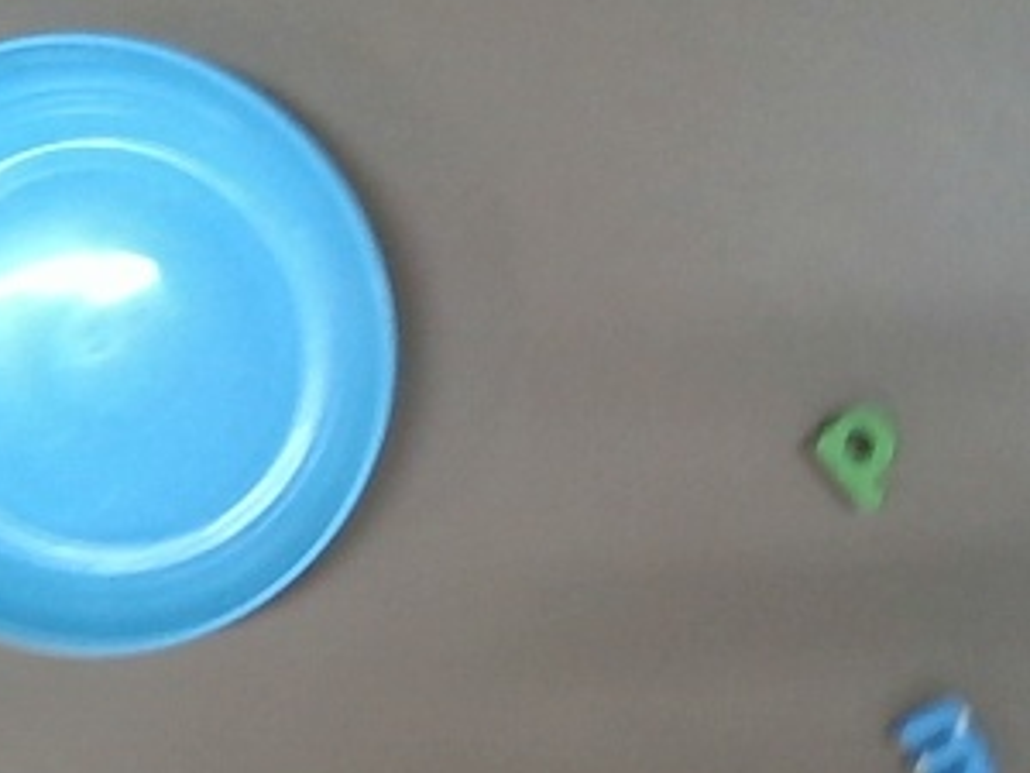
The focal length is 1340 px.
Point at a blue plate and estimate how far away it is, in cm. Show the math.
Position in the image: (84, 307)
Endpoints: (82, 36), (82, 651)
Size in pixels = 651 - 36 = 615 px
Actual size ≈ 19.8 cm
Depth = focal length × actual size / size in pixels = 1340 × 19.8 / 615 = 43.1 cm
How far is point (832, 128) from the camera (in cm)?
44.6
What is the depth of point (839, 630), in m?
0.473
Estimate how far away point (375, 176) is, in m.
0.444
